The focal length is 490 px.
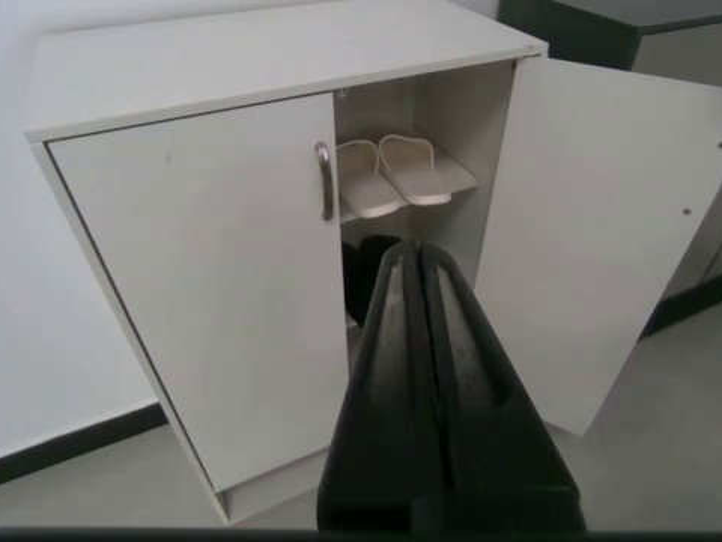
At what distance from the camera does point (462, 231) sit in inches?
32.37

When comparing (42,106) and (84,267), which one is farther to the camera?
(84,267)

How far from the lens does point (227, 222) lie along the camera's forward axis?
0.503 metres

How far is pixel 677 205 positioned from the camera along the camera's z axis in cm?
57.6

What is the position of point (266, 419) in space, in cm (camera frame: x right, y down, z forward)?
(-14.2, 22.5, 74.5)

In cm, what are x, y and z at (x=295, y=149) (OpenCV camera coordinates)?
(-6.4, -11.9, 48.8)

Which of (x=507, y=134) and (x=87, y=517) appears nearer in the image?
(x=507, y=134)

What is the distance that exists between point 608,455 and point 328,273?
83.3 centimetres

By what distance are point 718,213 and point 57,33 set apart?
117.8 cm

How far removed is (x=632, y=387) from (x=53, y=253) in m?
1.246

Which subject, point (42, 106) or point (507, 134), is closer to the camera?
point (42, 106)

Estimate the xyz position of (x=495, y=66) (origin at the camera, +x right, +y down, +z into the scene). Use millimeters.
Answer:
(171, -259, 618)

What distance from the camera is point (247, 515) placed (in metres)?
0.931

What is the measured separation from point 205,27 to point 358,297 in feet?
1.493

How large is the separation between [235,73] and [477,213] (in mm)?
441

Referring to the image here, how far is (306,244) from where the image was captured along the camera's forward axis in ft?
1.860

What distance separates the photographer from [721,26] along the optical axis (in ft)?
2.135

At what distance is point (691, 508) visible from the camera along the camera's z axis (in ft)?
3.263

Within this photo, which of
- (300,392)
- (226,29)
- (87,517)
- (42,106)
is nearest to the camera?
(42,106)

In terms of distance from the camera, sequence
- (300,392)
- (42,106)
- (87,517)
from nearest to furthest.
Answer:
1. (42,106)
2. (300,392)
3. (87,517)

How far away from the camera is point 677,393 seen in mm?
1162

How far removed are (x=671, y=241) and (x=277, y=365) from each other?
1.773 feet

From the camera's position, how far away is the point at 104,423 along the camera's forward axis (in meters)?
1.019
